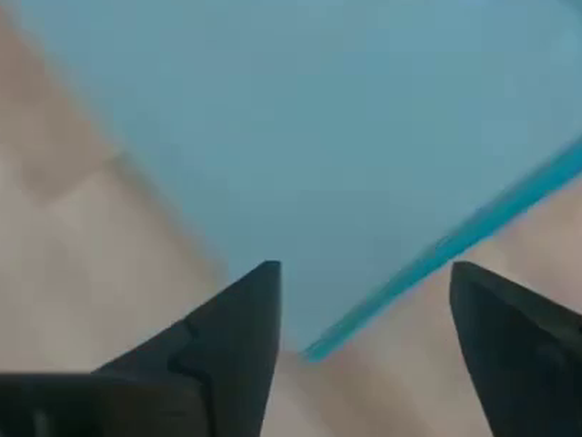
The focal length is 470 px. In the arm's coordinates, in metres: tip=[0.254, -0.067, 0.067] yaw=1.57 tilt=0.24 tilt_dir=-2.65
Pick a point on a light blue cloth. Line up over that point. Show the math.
Light blue cloth: pixel (351, 88)
Spot straight below the gripper: (372, 215)
Error right in the picture ≈ -0.009 m
Error up in the picture ≈ 0.050 m
Picture right, in the arm's axes = (cos(yaw), sin(yaw)) = (cos(1.57), sin(1.57)) = (0.001, 1.000)
Picture up, in the arm's axes = (-sin(yaw), cos(yaw)) = (-1.000, 0.001)
Move = error right × picture right + error up × picture up = -0.009 × (0.001, 1.000) + 0.050 × (-1.000, 0.001) = (-0.050, -0.009) m
Target = tip + move = (0.254, -0.067) + (-0.050, -0.009) = (0.204, -0.076) m
Distance to move = √((-0.050)² + (-0.009)²) = 0.051 m
Already lined up (within 0.02 m)? 0.051 ≥ 0.02, so no
